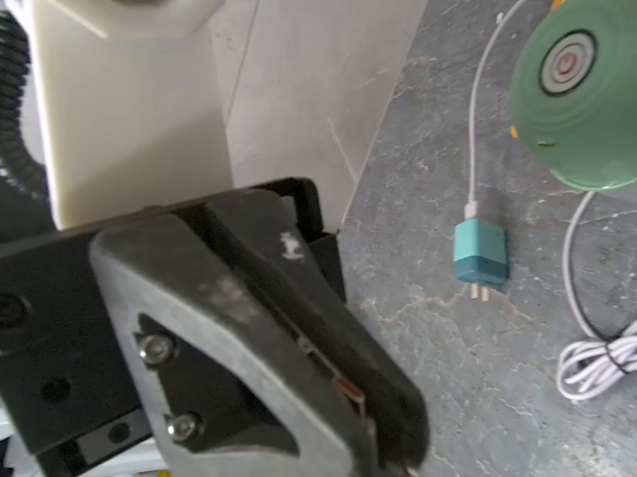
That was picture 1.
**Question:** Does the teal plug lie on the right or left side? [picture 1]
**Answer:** Right.

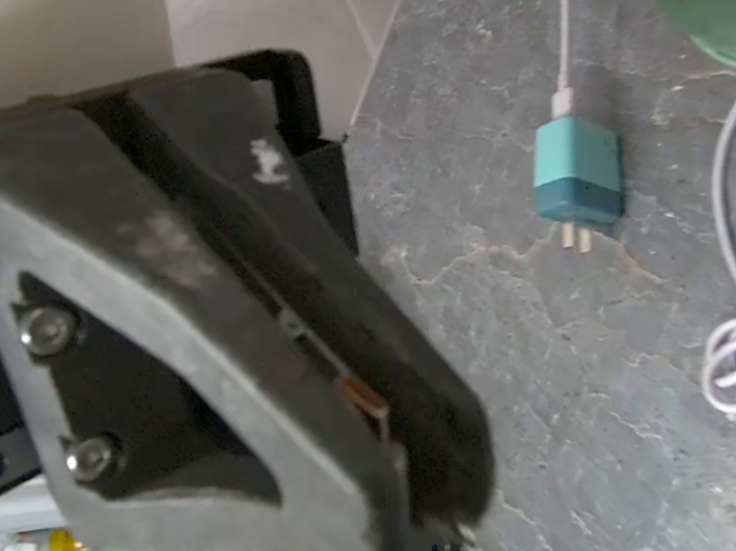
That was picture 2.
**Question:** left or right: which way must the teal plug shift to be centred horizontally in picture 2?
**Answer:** Left.

